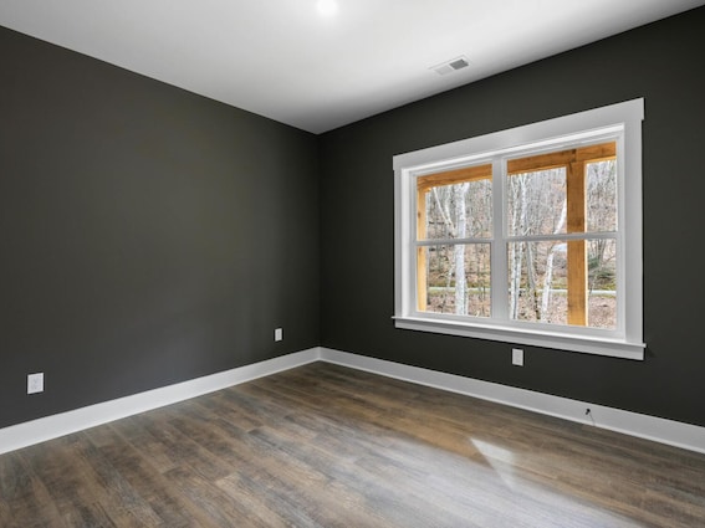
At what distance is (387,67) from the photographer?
9.86ft

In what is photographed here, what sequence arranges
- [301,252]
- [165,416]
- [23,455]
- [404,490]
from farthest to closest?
[301,252], [165,416], [23,455], [404,490]

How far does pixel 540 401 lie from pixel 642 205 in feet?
5.17

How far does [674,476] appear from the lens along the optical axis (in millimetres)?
2042

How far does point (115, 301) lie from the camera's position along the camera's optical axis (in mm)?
2919

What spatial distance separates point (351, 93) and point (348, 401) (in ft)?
8.99

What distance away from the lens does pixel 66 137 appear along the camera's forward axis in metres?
2.70

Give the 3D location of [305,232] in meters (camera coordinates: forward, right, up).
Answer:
(4.46, -0.56, 0.36)

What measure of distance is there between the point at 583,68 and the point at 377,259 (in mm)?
2338

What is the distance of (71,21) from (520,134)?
3.20 m

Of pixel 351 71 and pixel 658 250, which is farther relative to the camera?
pixel 351 71

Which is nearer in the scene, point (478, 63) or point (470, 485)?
point (470, 485)

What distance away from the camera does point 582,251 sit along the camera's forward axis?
2876mm

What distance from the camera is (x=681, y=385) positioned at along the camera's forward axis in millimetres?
2380

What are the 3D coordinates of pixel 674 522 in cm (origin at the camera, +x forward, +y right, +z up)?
(170, 144, -116)

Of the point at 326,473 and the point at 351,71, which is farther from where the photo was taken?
the point at 351,71

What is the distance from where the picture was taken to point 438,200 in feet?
12.3

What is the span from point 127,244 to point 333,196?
2.20 m

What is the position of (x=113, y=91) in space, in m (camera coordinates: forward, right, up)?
(2.93, -1.84, 1.33)

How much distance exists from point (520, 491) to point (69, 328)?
3.04 meters

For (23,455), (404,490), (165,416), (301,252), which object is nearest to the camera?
(404,490)

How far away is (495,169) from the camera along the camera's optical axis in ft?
10.7

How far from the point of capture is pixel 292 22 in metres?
2.44
